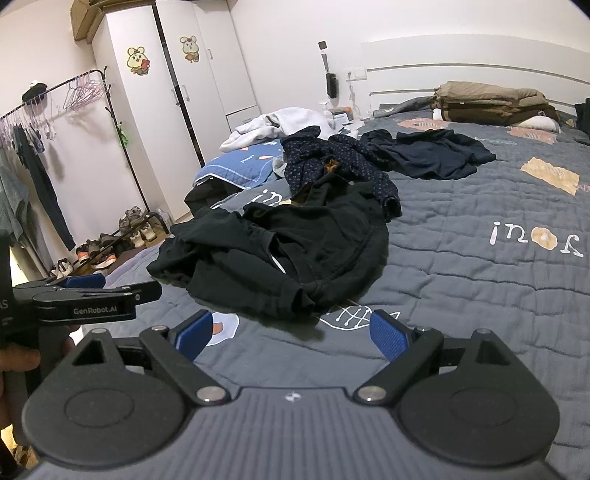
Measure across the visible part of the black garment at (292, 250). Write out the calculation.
True size ≈ 37.7 cm
Endpoints: (179, 282), (386, 225)
Apparent size = √((386 − 179)² + (282 − 225)²) = 215 px
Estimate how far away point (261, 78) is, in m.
2.108
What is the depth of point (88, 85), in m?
1.317
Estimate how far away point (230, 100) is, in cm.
206.9
